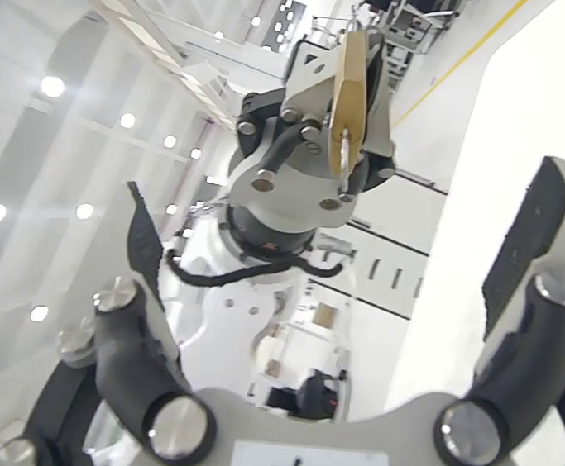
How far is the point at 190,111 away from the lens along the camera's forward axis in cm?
649.6

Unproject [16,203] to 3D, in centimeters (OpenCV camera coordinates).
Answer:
(-294.3, -32.5, 452.6)

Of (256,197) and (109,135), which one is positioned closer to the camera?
(256,197)

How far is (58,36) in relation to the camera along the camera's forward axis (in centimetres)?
400.4

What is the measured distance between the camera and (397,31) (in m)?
4.91

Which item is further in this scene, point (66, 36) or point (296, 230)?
point (66, 36)

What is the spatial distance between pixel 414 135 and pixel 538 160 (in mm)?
4162

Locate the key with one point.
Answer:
(344,161)

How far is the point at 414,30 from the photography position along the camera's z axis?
4760 mm

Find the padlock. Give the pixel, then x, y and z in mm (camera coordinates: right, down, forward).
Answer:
(351, 91), at (27, -53, 140)

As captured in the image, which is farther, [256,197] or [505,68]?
[505,68]

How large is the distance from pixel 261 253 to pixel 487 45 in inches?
130.85

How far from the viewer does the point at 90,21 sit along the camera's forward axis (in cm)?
425.0

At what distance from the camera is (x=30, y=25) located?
367.1 cm

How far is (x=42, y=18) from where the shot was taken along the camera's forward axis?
3.74m

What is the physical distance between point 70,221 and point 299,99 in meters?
5.90

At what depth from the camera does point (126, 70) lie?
504.7 centimetres

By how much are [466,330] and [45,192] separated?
534.9 centimetres

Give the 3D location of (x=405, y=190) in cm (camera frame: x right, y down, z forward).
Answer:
(69.6, -24.0, 214.2)
